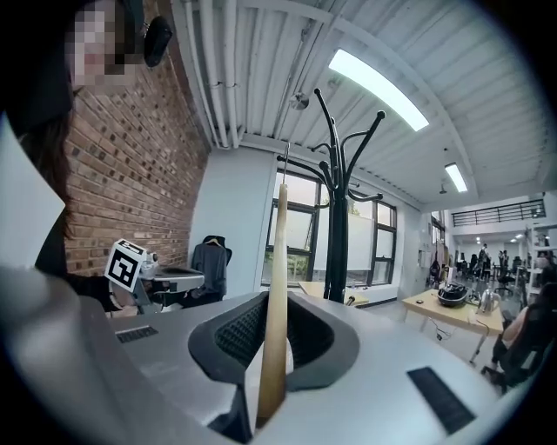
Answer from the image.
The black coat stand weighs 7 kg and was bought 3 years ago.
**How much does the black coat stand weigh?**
The black coat stand weighs 7 kg.

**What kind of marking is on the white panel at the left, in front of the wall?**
It has a blocky black-and-white square marker pattern.

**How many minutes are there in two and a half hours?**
There are 150 minutes in two and a half hours.

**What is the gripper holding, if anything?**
a wooden hanger with a metal hook

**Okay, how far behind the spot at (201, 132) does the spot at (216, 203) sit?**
1.6 feet.

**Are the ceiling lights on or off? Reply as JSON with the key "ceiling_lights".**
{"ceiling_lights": "on"}

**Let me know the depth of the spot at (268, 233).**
7.2 feet.

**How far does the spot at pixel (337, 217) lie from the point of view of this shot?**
1.1 feet.

